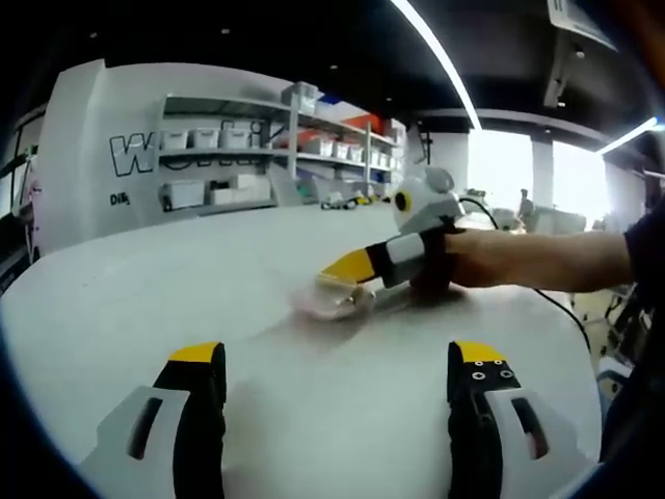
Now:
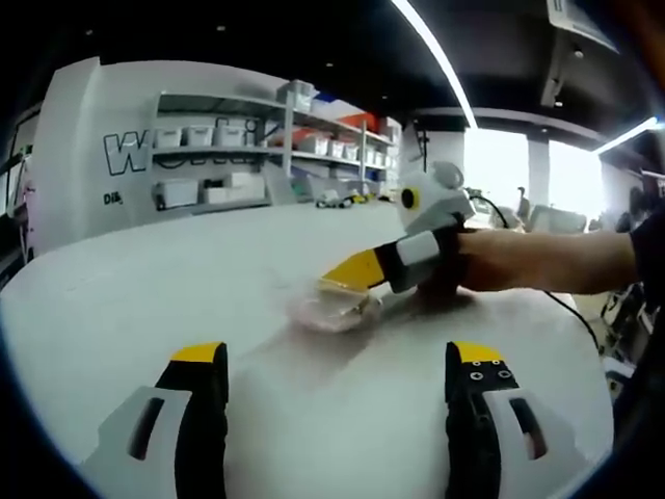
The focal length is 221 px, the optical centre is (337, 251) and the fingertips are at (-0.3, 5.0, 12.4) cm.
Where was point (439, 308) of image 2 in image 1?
[429, 302]
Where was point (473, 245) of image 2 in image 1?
[460, 245]
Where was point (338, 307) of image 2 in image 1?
[334, 297]
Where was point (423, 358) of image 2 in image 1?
[416, 347]
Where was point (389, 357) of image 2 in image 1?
[384, 345]
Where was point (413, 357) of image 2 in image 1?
[406, 346]
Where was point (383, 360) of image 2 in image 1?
[379, 348]
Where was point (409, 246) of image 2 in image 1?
[398, 246]
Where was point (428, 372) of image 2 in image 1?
[420, 360]
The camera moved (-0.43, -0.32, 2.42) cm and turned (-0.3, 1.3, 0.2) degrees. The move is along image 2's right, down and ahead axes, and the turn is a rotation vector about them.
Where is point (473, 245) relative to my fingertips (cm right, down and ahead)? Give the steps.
Match in image 1: (460, 245)
Lens distortion: too large to triangulate
Estimated depth: about 17.3 cm
Right of the camera: about 12.3 cm
Down from the camera: about -0.5 cm
From the fingertips = (right, down, depth) - fingertips = (12.3, -0.5, 17.3) - (-0.3, 5.0, 12.4) = (12.6, -5.5, 4.9) cm
Between the fingers? no
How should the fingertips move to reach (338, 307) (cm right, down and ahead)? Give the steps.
Match in image 1: (334, 297)
Lens distortion: too large to triangulate
Estimated depth: about 13.7 cm
Right of the camera = (x - centre x) * depth / focal length = (338 - 337) * 13.7 / 221 = 0.1 cm
Down from the camera = (y - centre y) * depth / focal length = (307 - 251) * 13.7 / 221 = 3.5 cm
From the fingertips = (right, down, depth) - fingertips = (0.1, 3.5, 13.7) - (-0.3, 5.0, 12.4) = (0.4, -1.5, 1.3) cm
Between the fingers? maybe
